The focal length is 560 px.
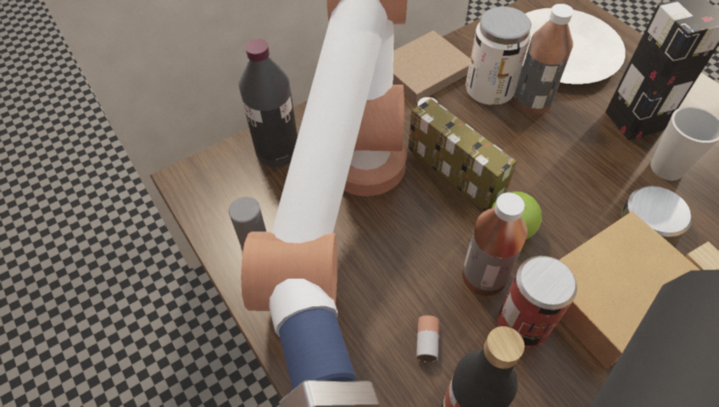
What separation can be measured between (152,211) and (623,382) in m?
1.564

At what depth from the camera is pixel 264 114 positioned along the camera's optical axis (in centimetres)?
77.1

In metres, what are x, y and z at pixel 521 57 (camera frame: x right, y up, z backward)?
(0.252, 0.227, -0.862)

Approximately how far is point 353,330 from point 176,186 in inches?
14.05

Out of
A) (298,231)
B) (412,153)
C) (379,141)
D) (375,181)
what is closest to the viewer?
(298,231)

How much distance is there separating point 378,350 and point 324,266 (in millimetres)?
155

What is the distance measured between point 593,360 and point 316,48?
859 millimetres

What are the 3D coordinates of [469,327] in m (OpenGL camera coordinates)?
(0.140, -0.159, -0.709)

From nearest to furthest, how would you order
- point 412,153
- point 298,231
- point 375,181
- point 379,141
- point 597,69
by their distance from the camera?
point 298,231 < point 379,141 < point 375,181 < point 412,153 < point 597,69

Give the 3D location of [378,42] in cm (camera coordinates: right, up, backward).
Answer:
(2.4, 20.1, -69.6)

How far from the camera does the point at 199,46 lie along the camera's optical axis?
105.4cm

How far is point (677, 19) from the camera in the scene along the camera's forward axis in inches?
29.00

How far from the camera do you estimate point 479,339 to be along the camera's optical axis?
70.0 centimetres

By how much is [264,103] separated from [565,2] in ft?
2.259

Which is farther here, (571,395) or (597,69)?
(597,69)

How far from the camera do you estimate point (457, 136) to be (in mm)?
784

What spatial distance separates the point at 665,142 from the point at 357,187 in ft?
1.478

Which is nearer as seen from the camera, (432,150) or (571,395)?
(571,395)

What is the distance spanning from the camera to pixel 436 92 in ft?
3.139

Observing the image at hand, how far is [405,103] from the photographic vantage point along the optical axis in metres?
0.942

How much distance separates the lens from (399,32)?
53.43 inches

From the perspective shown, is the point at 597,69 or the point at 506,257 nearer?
the point at 506,257

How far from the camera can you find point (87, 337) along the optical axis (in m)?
1.417
